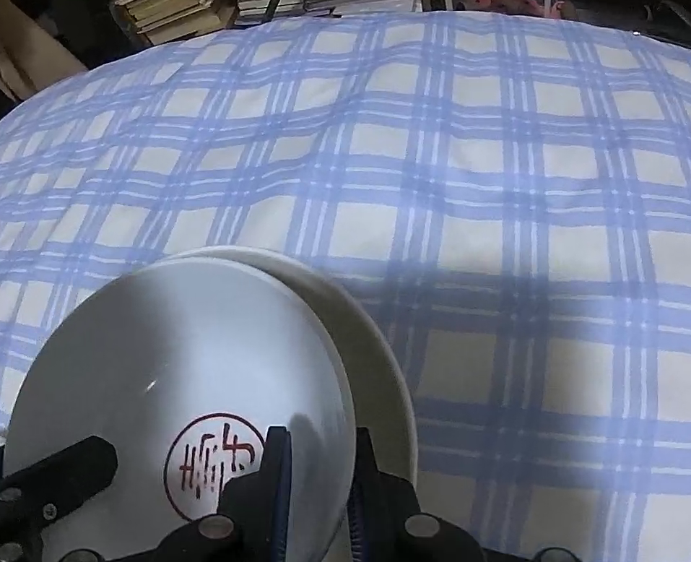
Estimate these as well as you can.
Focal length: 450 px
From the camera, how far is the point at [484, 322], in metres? 0.176
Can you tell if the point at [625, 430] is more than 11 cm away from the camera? Yes.
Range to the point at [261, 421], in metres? 0.136
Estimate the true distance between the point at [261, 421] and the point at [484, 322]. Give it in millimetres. 97
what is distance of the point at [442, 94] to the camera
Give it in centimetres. 23.8
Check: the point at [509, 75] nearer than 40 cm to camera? Yes.
